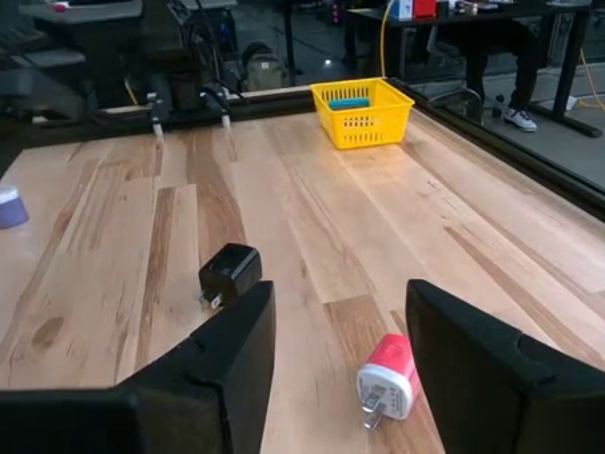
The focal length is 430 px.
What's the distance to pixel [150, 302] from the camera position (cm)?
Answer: 34.1 cm
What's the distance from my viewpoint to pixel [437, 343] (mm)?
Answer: 86 mm
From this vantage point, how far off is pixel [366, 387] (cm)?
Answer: 22.9 cm
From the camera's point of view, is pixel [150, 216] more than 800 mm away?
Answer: No
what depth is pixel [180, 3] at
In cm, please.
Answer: 62.9 cm
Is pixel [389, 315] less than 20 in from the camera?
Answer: Yes
